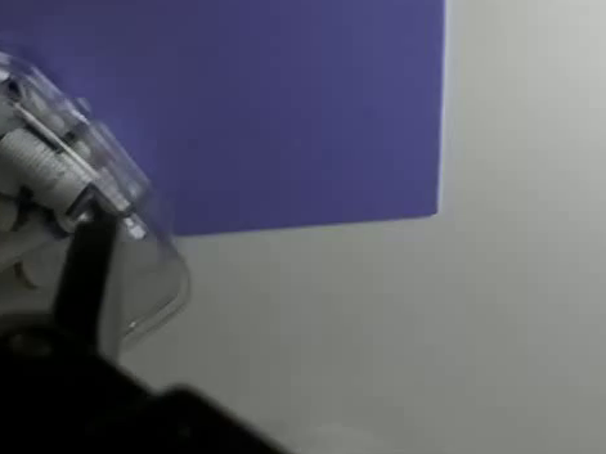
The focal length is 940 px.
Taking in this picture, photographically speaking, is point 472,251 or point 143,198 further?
point 472,251

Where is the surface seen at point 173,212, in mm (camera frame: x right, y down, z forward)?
(-78, -9, 562)

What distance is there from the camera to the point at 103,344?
0.430 ft

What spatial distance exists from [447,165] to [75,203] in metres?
0.217

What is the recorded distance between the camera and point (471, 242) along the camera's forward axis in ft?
1.982

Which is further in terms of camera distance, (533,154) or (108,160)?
(533,154)

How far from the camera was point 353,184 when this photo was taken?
56.4 cm

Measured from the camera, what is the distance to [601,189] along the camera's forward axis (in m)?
0.587

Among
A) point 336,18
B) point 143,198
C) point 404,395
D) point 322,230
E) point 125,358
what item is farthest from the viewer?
point 404,395

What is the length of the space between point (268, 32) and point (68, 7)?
105mm

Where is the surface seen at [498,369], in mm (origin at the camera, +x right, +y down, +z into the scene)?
(133, 98, 681)

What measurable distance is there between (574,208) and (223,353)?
9.59 inches

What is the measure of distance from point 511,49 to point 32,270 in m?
0.299

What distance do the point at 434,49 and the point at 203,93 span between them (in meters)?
0.127

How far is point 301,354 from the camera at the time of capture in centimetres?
65.3

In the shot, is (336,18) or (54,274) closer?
(336,18)

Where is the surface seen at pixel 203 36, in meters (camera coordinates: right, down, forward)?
(-0.053, -0.101, 0.491)

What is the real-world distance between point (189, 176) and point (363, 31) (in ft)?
0.433

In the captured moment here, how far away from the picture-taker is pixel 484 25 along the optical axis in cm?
50.7

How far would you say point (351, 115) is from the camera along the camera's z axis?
532 millimetres

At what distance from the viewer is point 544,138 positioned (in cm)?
55.8

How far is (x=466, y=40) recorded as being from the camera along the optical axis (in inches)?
20.13

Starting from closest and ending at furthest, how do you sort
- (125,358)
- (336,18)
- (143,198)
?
1. (336,18)
2. (143,198)
3. (125,358)
